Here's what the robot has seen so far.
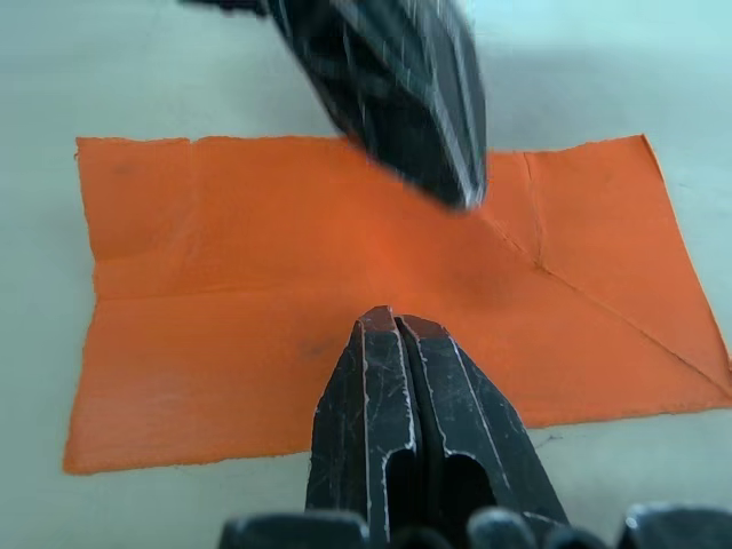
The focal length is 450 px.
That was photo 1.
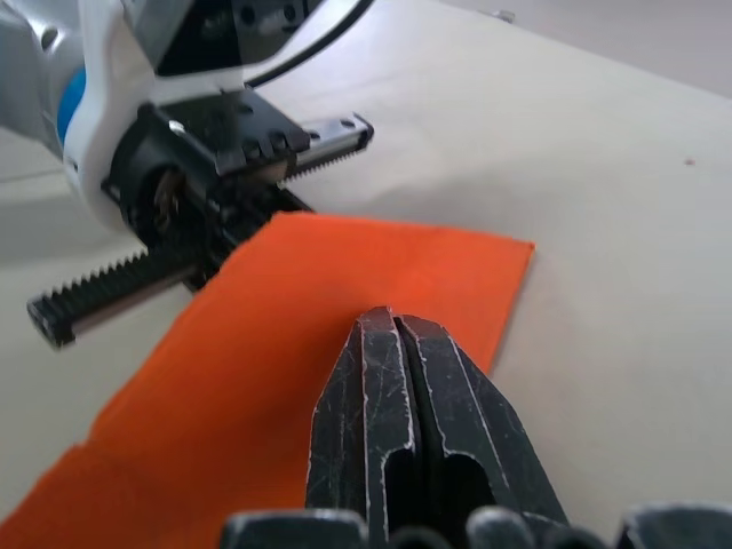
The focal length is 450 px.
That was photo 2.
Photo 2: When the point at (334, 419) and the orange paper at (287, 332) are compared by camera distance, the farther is the orange paper at (287, 332).
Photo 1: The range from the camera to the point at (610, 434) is 10.2 centimeters.
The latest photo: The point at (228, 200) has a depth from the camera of 12.8 centimeters.
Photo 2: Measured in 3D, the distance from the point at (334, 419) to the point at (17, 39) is 15.7 centimeters.
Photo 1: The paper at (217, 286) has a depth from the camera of 11.6 centimeters.
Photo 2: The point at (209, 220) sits 12.8 centimeters from the camera.
